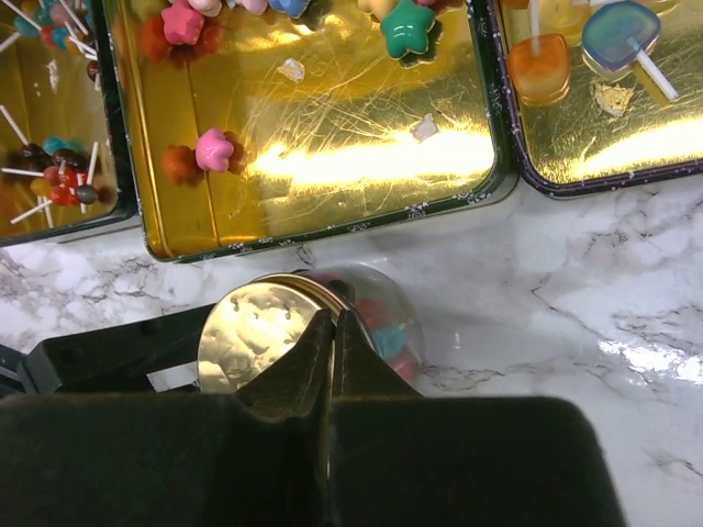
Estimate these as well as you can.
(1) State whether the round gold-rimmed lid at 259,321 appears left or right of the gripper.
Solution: Left.
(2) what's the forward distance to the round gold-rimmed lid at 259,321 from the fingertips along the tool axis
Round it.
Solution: Looks like 0.01 metres.
